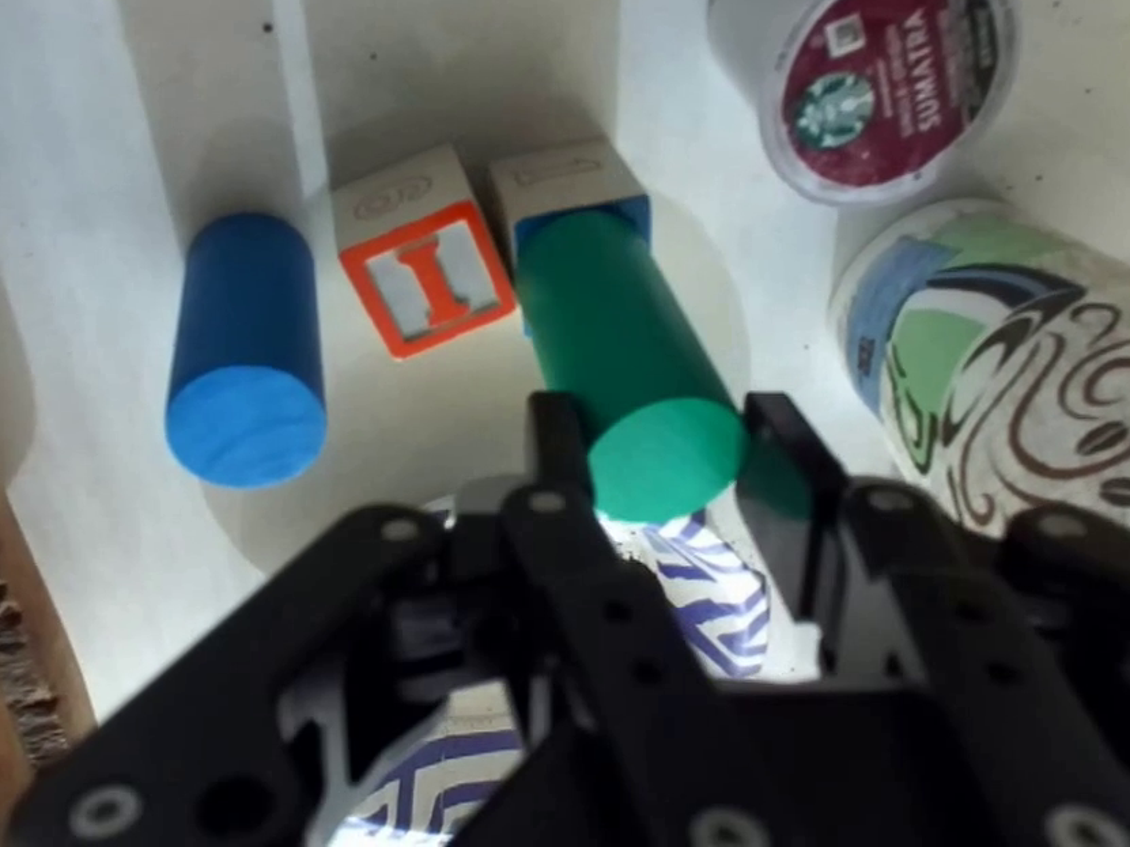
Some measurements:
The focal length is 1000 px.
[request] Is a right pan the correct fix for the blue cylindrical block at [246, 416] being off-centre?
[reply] no
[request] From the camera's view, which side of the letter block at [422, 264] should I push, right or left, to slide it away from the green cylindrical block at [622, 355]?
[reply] right
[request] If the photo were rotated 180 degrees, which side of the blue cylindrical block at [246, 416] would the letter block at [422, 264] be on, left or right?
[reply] left
